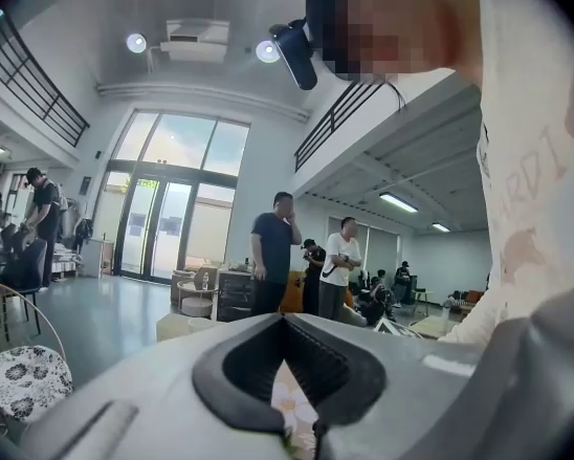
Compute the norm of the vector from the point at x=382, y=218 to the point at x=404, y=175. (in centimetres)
Close to 260.1 cm.
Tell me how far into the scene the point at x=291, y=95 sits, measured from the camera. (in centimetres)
It's roughly 322.7 cm from the lens.
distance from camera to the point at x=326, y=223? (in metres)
3.853 m from the camera.
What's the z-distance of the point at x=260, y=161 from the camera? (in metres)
Estimated at 3.447 m.
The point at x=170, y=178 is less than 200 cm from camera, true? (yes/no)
No
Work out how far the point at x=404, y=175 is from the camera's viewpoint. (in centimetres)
222.9 cm from the camera.
